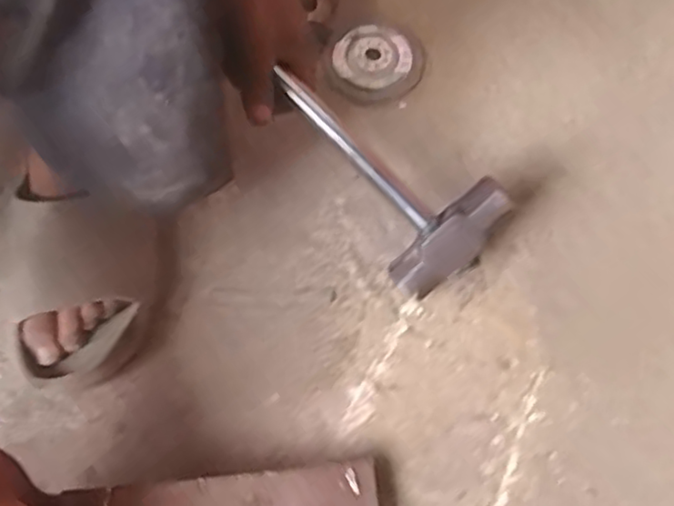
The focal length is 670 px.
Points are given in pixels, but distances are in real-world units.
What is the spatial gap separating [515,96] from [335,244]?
0.221 m

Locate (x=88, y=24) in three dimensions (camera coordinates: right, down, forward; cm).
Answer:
(-13.4, -12.4, 34.4)

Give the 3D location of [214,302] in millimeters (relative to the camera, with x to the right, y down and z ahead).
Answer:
(-103, 40, 554)

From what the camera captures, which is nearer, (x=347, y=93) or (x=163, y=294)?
(x=163, y=294)

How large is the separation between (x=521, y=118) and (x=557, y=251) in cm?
12.7

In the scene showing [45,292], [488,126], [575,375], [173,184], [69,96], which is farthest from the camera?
[488,126]

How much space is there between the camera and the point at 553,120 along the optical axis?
0.621 metres

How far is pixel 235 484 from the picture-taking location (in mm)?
472

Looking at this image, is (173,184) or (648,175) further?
(648,175)

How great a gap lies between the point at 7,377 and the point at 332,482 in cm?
26.9

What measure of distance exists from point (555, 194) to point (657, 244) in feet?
0.307

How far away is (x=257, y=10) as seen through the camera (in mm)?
457

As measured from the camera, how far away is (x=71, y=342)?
1.674 ft

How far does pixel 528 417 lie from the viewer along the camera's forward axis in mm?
542

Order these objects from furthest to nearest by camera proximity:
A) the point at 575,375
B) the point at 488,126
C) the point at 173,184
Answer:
the point at 488,126 > the point at 575,375 > the point at 173,184

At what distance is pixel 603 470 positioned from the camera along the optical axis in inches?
21.12

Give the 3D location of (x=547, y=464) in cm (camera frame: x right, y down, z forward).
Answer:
(15.7, 15.8, 53.3)

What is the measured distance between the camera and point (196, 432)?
0.522m

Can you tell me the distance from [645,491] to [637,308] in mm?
142

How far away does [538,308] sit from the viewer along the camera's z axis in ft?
1.875

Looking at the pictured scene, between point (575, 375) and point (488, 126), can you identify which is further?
point (488, 126)

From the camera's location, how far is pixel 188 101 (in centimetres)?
35.5

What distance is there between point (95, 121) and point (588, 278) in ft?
1.372
